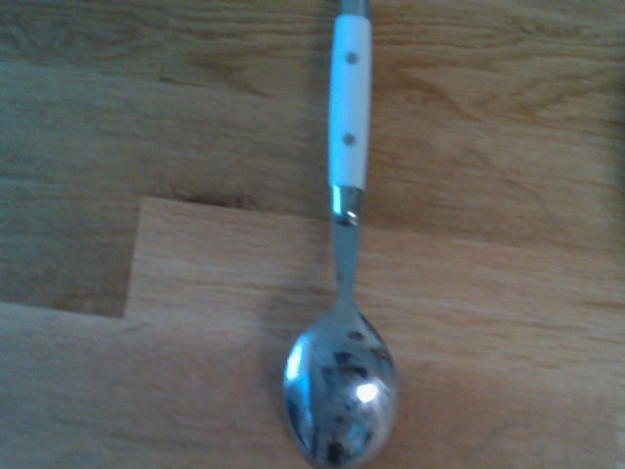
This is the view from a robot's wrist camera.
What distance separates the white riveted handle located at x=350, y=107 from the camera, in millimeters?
It's about 247 mm away.
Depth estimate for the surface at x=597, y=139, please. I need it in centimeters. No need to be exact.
Maybe 26 cm.
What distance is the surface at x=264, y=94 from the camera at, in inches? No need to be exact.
The camera is 10 in from the surface at x=264, y=94.
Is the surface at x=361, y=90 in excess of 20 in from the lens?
no
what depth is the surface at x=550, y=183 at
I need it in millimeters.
It's roughly 254 mm from the lens.
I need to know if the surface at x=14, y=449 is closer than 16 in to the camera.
yes
